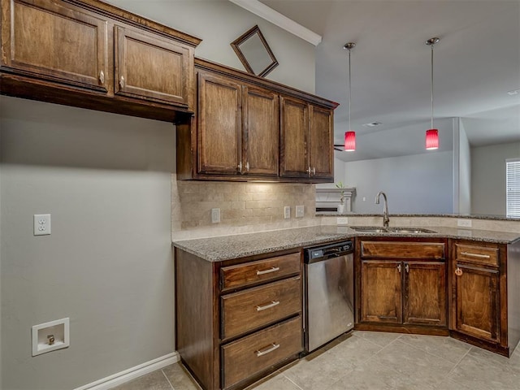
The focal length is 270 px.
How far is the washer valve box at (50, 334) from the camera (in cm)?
163.5
